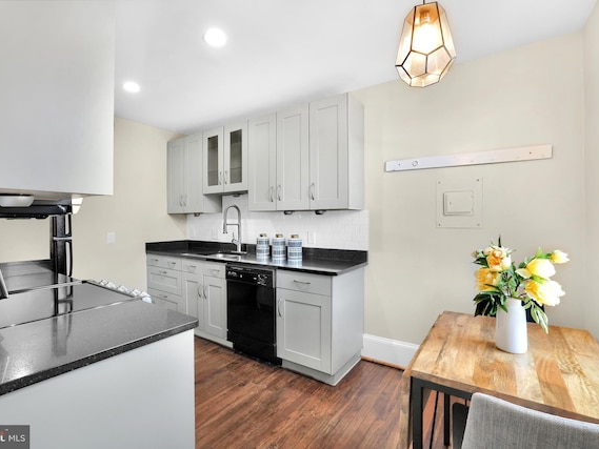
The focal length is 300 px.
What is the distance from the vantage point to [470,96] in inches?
92.6

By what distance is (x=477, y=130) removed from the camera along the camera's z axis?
2.32 meters

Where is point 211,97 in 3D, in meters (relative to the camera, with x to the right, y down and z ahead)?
(-0.88, -1.26, 2.94)

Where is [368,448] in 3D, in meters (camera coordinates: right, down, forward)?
(0.40, 1.30, 1.73)

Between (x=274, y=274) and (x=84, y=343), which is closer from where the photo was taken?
(x=84, y=343)

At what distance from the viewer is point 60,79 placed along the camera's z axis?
886 millimetres

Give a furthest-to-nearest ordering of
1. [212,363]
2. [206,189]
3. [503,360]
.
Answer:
1. [206,189]
2. [212,363]
3. [503,360]

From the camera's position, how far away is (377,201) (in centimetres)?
275

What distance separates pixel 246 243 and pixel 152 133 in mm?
1889

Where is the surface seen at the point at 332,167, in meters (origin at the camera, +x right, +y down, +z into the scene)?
(0.28, -0.50, 2.62)

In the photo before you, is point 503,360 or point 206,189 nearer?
point 503,360

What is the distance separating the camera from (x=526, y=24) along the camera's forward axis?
1929 millimetres

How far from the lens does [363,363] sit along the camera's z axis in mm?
2741

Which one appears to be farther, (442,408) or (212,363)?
(212,363)

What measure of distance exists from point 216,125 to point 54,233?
231cm

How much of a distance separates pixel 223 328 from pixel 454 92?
2.96 m

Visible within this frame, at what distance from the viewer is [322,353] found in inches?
92.7

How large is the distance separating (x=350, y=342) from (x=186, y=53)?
2.63 m

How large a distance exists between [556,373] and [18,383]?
1715 millimetres

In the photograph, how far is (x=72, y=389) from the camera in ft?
2.81

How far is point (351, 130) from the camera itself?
258 cm

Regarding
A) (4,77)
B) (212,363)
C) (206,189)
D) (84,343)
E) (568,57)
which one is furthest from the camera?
(206,189)

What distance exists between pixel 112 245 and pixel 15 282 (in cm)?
159
